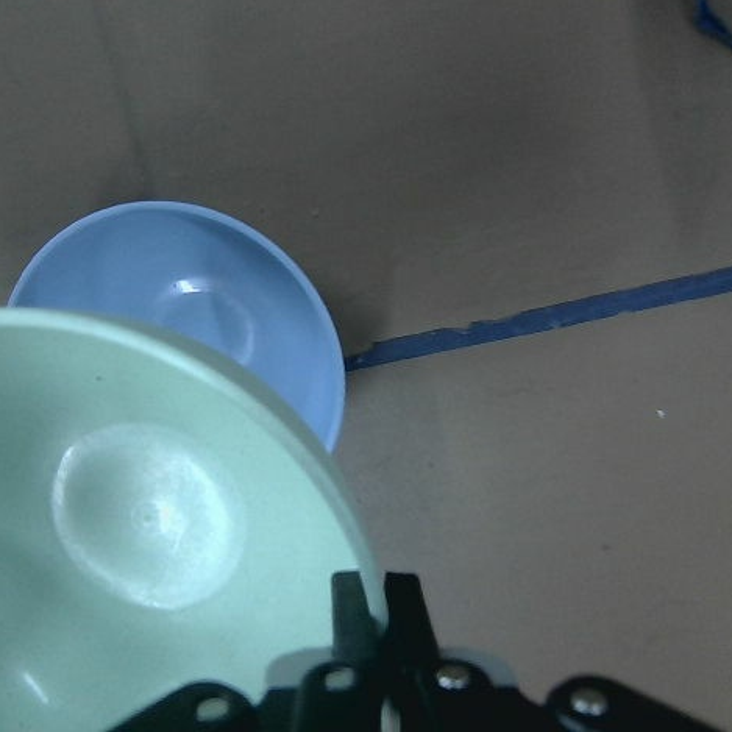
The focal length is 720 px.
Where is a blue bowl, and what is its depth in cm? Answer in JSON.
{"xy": [194, 302], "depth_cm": 30.9}
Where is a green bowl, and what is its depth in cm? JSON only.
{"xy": [71, 529], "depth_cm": 20.3}
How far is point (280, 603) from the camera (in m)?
0.187
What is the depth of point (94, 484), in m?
0.200
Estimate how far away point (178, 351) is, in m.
0.148
